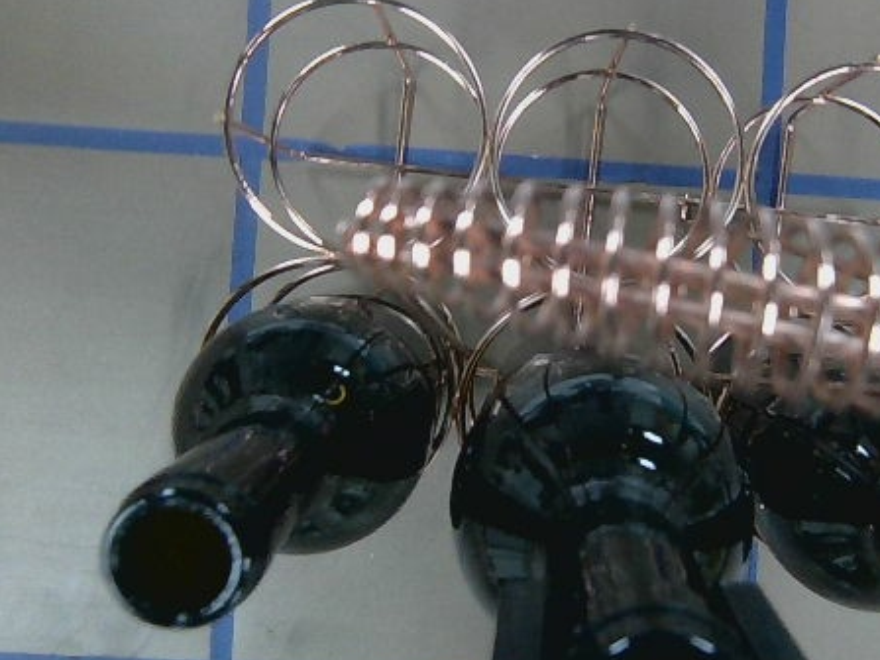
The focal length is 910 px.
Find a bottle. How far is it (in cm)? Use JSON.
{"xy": [311, 409], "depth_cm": 21.9}
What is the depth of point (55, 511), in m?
0.404
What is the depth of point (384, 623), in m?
0.412
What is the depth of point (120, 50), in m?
0.403
